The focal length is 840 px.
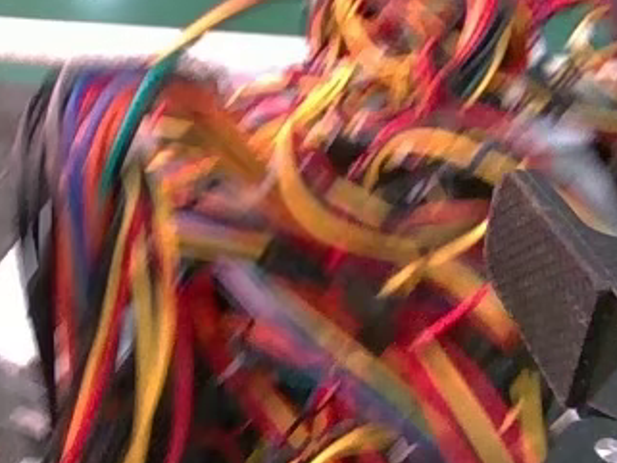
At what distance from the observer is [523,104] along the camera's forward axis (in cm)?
34.4

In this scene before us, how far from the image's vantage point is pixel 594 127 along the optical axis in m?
0.354

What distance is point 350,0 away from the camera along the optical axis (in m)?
0.326

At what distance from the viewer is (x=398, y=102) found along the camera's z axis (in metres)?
0.298

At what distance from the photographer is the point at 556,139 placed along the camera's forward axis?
362 millimetres

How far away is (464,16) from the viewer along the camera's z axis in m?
0.315

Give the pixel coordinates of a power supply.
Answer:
(327, 316)

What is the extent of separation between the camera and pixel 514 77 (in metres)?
0.332

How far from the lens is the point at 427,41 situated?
310 mm
